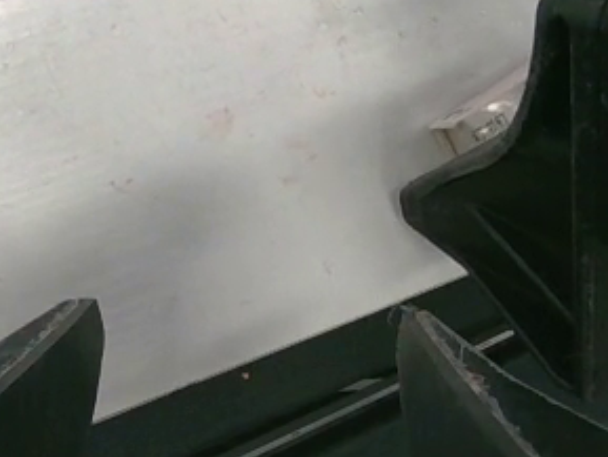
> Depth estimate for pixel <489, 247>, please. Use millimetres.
It's about 215 millimetres away.
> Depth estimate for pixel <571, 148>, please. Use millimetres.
It's about 163 millimetres away.
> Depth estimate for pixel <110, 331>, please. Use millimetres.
It's about 218 millimetres away.
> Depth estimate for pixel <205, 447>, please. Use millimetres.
It's about 235 millimetres away.
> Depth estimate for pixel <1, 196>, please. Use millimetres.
It's about 204 millimetres away.
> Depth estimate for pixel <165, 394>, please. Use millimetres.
It's about 225 millimetres away.
